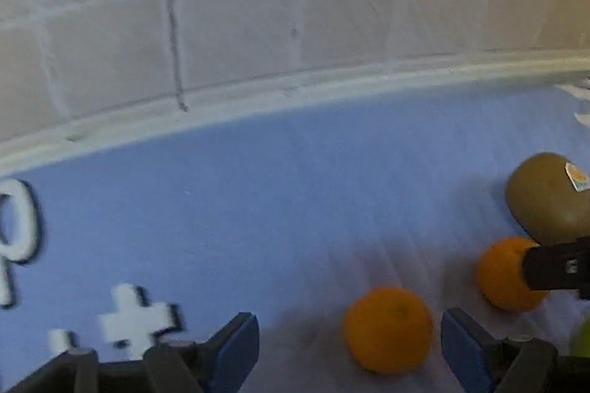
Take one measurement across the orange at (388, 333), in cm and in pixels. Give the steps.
Actual size ≈ 4.0 cm
Endpoints: (388, 286), (388, 375)
Size in the image = 375 − 286 = 89 px
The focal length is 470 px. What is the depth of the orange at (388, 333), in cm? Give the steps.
Distance = focal length × actual size ÷ size in the image = 470 × 4.0 ÷ 89 = 21.1 cm
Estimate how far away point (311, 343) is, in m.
0.214
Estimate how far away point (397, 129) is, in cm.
32.5
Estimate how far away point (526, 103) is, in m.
0.370
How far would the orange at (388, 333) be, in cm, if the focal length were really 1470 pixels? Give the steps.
Distance = focal length × actual size ÷ size in the image = 1470 × 4.0 ÷ 89 = 66.1 cm
